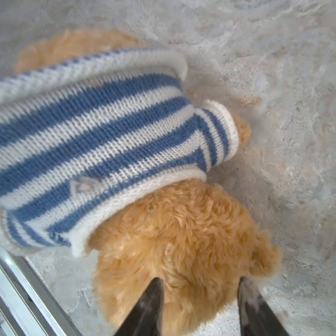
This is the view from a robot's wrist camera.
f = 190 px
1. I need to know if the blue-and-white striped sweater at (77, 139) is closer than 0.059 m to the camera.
Nope
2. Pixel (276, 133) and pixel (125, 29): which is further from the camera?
pixel (125, 29)
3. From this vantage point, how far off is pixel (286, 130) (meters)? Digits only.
0.195
